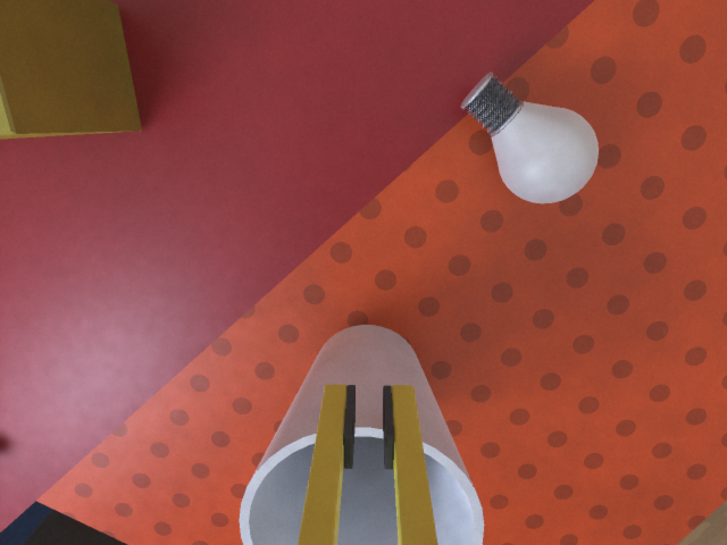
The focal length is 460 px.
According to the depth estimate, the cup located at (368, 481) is 20.1 cm from the camera.
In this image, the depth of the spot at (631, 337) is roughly 22.5 cm.
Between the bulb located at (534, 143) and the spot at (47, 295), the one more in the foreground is the bulb located at (534, 143).
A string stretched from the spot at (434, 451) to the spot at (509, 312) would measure 10.7 cm.
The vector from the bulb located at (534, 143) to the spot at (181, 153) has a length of 14.7 cm.
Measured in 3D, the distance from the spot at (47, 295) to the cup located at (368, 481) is 17.8 cm.
